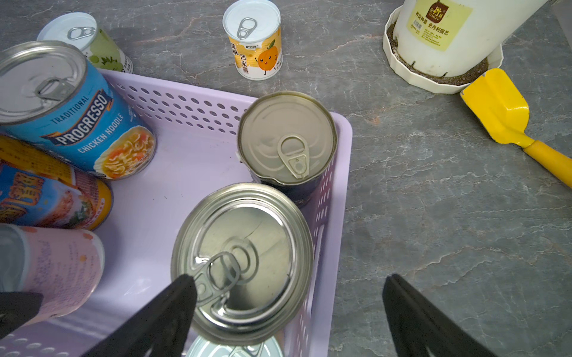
How far must I push the gripper forward so the fingertips line up with the blue Progresso can at column 64, row 110? Reply in plain English.
Answer: 4.1 inches in the pointing direction.
Please say distance from gripper finger tip until the silver-topped can at column 287, row 129. Reply in plain English.
Answer: About 3.9 inches.
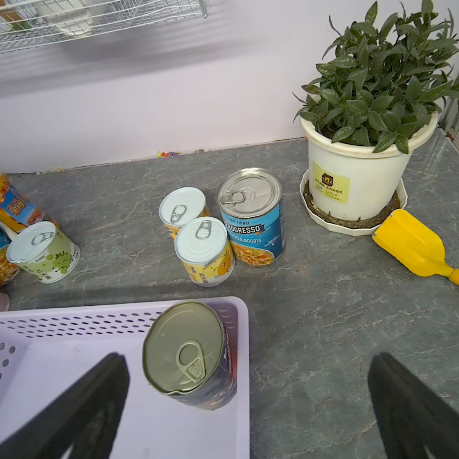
How far must I push the gripper forward so the fingertips line up with the dark can at column 188, row 351? Reply in plain English.
Answer: 3.5 inches in the pointing direction.
Please say distance from gripper finger tip until the yellow trowel. Reply in plain English.
Answer: About 13.8 inches.
